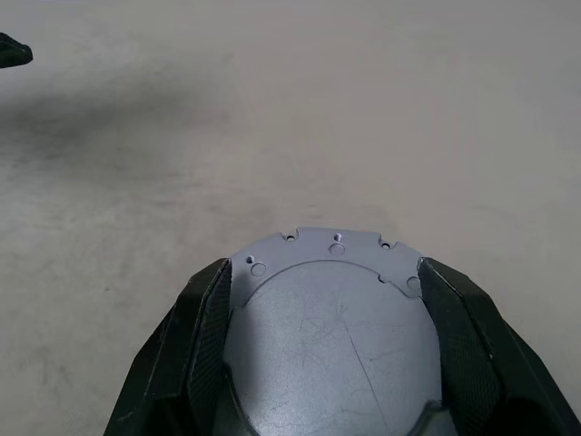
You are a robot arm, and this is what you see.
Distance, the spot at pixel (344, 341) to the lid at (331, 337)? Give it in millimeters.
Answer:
3 millimeters.
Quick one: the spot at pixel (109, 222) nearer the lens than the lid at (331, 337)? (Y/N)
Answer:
N.
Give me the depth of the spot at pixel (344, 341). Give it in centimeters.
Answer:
9 centimeters.
